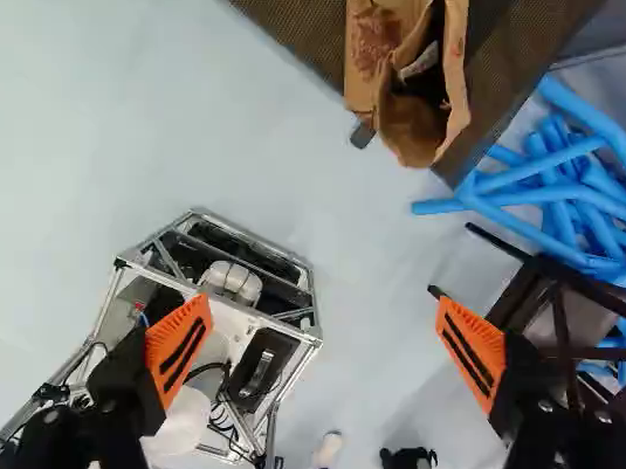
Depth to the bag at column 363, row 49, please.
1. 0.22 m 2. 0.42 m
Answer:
2
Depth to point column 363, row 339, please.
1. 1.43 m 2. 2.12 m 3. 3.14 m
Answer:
1
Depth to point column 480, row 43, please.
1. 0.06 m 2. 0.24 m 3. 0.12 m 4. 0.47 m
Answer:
4
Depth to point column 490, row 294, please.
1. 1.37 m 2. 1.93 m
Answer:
1
